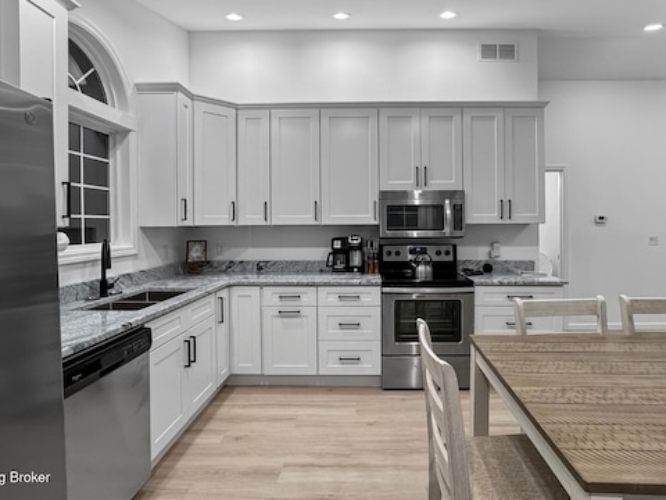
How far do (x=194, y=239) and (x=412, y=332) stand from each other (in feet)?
7.28

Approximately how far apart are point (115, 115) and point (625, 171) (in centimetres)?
525

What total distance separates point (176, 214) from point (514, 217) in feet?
9.36

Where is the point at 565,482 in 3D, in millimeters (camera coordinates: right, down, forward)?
(495, 495, 989)

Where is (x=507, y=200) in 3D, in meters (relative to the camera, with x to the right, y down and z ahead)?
(1.55, -0.44, 4.16)

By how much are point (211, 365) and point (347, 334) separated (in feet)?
3.56

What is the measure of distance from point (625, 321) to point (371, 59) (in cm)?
329

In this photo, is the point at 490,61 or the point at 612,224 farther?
the point at 612,224

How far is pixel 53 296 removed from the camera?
128cm

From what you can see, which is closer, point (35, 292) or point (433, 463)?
point (35, 292)

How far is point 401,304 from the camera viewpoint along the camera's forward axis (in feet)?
12.7

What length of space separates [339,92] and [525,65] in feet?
5.75

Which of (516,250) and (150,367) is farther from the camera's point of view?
(516,250)

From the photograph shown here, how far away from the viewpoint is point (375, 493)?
2.36 meters

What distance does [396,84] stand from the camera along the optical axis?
4.47 meters

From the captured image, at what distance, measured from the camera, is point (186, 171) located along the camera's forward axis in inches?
155

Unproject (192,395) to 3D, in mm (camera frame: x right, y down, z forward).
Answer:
(-888, 920, 3096)

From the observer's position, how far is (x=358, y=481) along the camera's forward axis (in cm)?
248

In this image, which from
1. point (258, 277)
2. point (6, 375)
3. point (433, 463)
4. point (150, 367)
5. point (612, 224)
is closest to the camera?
point (6, 375)

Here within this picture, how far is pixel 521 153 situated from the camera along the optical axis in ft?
13.5

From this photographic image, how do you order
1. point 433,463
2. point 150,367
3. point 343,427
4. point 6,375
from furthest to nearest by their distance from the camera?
point 343,427
point 150,367
point 433,463
point 6,375

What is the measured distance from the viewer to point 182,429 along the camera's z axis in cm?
295

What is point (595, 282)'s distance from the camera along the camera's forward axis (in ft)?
17.7
